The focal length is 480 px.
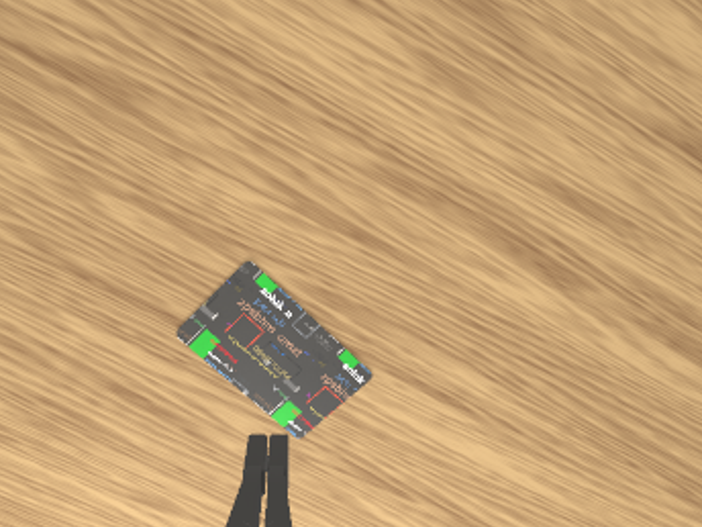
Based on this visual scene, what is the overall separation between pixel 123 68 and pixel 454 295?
176 millimetres

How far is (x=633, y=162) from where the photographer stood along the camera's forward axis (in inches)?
8.66

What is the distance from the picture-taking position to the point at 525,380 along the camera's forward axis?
9.75 inches

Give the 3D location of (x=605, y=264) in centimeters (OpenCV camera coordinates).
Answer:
(11.5, 0.1, 23.3)

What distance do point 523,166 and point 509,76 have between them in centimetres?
3.8

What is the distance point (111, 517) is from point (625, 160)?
1.036 ft

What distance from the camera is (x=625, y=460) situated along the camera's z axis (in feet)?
0.874

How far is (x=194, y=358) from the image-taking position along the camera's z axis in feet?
0.753

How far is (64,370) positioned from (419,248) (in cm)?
18.6

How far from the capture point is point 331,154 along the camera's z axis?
20.7cm

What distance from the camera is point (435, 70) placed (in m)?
0.201

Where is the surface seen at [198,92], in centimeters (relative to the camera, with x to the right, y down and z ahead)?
(-6.4, -7.2, 19.5)

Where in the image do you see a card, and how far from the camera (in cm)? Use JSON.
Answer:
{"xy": [274, 350], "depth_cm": 23.1}

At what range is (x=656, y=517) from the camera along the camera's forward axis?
279mm

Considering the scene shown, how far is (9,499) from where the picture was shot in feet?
0.804
